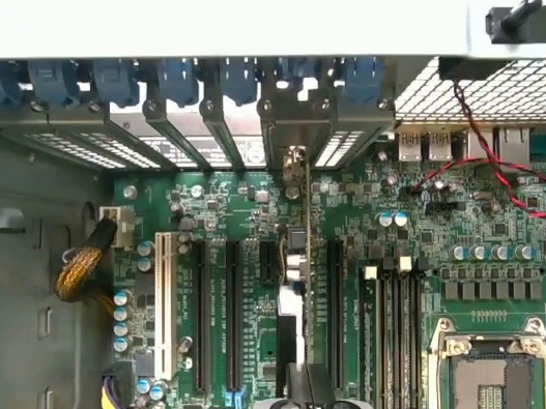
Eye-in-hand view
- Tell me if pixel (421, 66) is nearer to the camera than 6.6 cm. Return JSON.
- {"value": false}
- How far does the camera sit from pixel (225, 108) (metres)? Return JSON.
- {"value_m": 0.147}
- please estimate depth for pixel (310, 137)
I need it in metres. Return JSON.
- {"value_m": 0.169}
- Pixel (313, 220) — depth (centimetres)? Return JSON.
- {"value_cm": 25.2}
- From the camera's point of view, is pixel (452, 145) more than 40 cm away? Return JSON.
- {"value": false}
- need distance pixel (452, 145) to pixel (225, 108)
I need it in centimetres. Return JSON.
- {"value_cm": 16.1}
